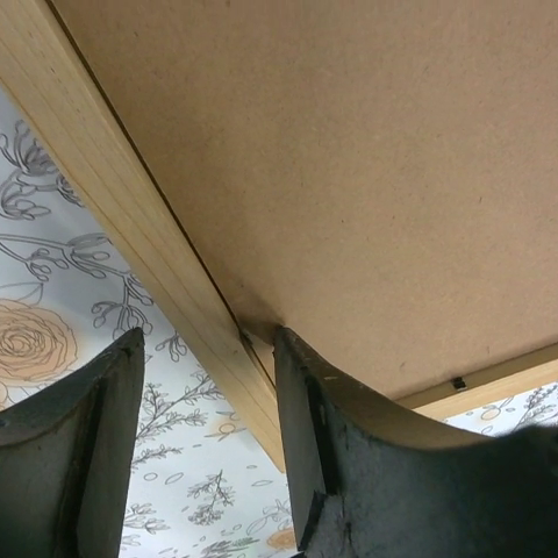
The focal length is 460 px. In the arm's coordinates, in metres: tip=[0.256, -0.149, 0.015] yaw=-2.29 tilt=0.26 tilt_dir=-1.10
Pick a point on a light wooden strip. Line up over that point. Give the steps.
Light wooden strip: pixel (546, 365)
Going straight down, the gripper lands at: (207, 340)
Offset right in the picture: about 0.125 m
Offset up in the picture: about -0.020 m
Picture right, in the arm's axes = (cos(yaw), sin(yaw)) = (cos(-2.29), sin(-2.29)) = (-0.659, -0.752)
Picture up, in the arm's axes = (-sin(yaw), cos(yaw)) = (0.752, -0.659)
Move = offset right * picture right + offset up * picture up = 0.125 * (-0.659, -0.752) + (-0.020) * (0.752, -0.659) = (-0.097, -0.081) m
Target = tip + move = (0.256, -0.149) + (-0.097, -0.081) = (0.159, -0.230) m
Distance to move = sqrt((-0.097)^2 + (-0.081)^2) = 0.126 m
Lined up before the move (within 0.02 m)? 0.126 >= 0.02, so no
